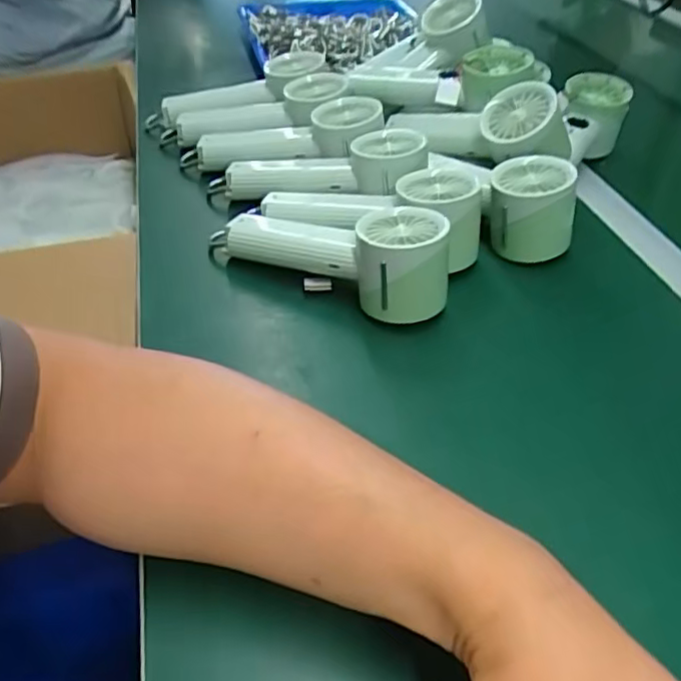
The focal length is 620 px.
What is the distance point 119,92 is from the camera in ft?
2.73

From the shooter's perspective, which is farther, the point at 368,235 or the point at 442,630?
the point at 368,235

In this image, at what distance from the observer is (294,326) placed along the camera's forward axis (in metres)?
0.43

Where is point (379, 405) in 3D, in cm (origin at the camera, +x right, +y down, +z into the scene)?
(2.5, 4.3, 40.7)

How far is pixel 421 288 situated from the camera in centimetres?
40.9

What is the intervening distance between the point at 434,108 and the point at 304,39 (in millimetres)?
230

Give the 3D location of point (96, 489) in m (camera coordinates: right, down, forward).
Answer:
(-0.108, 0.066, 0.274)

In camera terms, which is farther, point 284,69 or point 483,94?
point 284,69

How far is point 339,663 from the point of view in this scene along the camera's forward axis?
27.0 centimetres

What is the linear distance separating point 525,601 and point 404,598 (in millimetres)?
45

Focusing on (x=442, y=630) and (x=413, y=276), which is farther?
(x=413, y=276)

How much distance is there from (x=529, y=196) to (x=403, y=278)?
5.08 inches

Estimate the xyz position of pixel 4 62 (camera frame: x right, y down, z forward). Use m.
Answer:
(-0.581, -0.481, 1.069)

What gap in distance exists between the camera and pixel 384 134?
0.52m

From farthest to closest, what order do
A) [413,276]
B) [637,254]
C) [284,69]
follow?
1. [284,69]
2. [637,254]
3. [413,276]

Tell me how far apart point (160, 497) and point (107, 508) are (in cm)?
2.9

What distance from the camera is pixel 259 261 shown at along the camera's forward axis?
484mm

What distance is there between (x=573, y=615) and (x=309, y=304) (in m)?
0.29

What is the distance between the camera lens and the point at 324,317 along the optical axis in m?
0.44

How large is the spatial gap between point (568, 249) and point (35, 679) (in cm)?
73.4

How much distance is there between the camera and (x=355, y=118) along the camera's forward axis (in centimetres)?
54.5

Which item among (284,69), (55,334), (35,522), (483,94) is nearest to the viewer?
(55,334)

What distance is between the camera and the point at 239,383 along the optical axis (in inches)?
11.51
